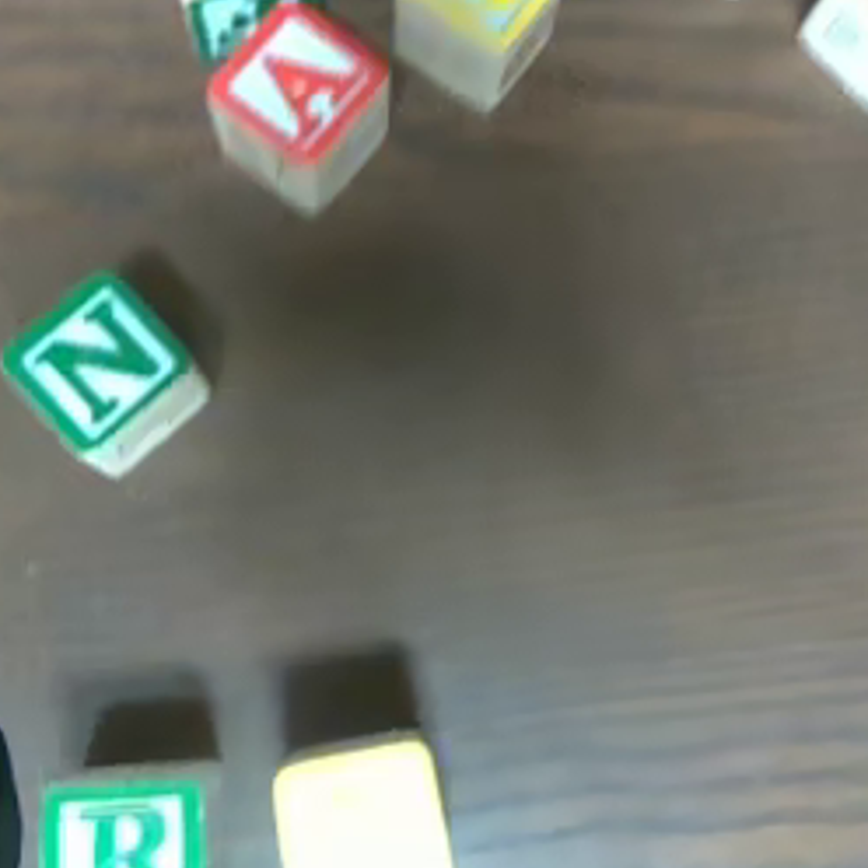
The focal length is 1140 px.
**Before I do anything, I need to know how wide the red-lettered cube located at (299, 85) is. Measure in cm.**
~3.7 centimetres.

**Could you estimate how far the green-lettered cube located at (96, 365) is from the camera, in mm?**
~229 millimetres.

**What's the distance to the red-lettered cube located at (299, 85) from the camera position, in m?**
~0.245 metres.

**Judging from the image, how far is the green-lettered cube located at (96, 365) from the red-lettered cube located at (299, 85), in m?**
~0.074 metres.

